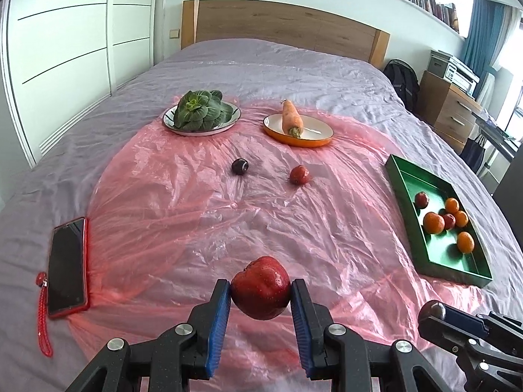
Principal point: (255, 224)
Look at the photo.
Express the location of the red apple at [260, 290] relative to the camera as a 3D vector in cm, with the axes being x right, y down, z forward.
[0.1, 3.1, 10.9]
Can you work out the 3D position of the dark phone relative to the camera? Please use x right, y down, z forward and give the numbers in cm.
[-26.5, 6.1, 23.2]
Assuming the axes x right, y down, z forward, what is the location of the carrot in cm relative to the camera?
[7.4, -23.5, 46.5]
